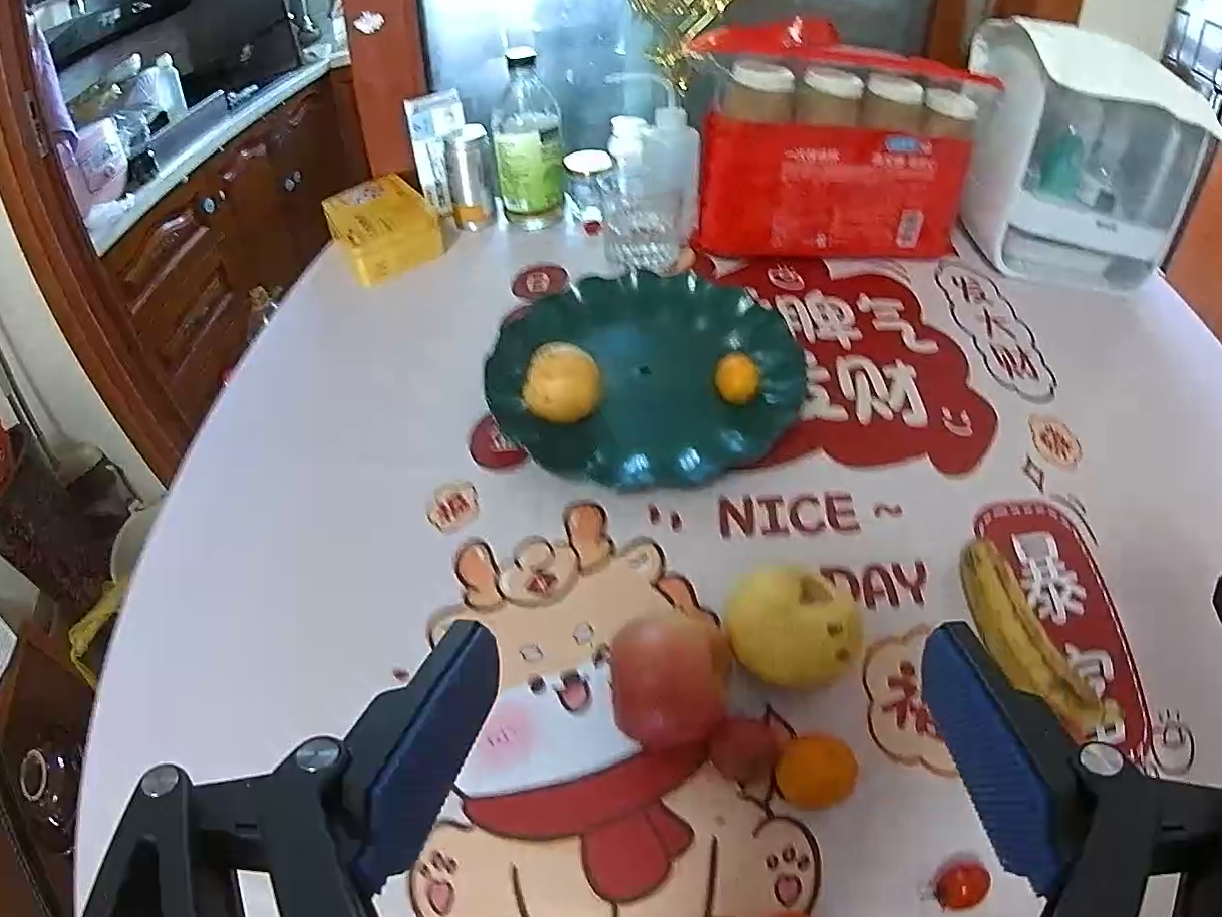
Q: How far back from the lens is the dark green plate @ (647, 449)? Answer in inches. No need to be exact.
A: 16 in.
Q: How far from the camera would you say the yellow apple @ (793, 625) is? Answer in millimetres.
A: 284 mm.
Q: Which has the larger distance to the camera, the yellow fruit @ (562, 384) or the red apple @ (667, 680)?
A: The yellow fruit.
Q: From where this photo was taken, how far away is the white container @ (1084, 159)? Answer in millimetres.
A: 510 mm.
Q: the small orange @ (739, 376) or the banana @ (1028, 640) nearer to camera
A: The banana.
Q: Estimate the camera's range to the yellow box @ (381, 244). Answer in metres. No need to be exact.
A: 0.54 m.
